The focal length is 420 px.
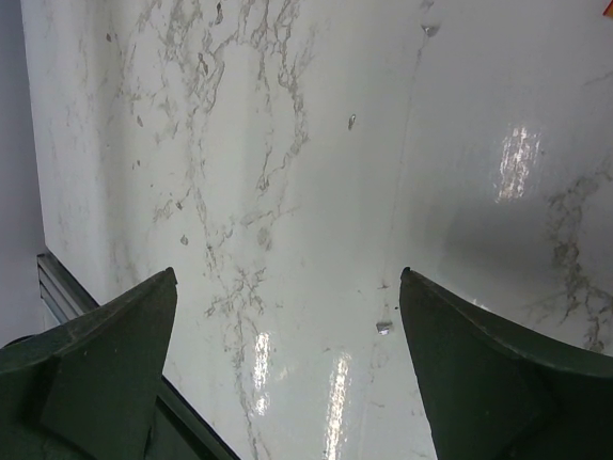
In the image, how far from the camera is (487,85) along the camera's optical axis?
0.136 m

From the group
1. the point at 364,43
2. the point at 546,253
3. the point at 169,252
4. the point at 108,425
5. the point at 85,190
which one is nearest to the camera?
the point at 108,425

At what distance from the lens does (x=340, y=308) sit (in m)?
0.199

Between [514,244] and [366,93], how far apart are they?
8.1 centimetres

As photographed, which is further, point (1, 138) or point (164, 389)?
point (1, 138)

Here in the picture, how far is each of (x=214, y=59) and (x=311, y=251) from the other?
0.127m

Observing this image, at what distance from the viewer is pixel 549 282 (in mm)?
133

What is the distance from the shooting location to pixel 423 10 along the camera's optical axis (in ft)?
0.481

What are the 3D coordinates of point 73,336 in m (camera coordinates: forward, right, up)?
(0.087, -0.050, -0.023)

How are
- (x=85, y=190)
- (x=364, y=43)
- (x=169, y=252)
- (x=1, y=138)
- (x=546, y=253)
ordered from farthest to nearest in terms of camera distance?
(x=1, y=138) > (x=85, y=190) > (x=169, y=252) > (x=364, y=43) > (x=546, y=253)

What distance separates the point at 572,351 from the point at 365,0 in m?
0.142

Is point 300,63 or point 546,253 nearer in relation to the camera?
point 546,253

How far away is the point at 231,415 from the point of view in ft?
0.954

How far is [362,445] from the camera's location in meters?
0.204

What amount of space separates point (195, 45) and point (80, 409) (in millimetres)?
226

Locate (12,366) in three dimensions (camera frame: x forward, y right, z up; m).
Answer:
(0.069, -0.050, -0.023)

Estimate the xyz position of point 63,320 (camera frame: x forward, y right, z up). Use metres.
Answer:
(0.590, -0.351, -0.131)

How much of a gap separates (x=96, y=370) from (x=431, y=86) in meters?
0.136

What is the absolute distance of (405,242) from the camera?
0.551ft

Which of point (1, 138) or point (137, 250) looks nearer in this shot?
point (137, 250)

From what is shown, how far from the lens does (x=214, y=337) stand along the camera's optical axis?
29.0 cm

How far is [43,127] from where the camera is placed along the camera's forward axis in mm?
526

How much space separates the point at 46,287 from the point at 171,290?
2.028ft
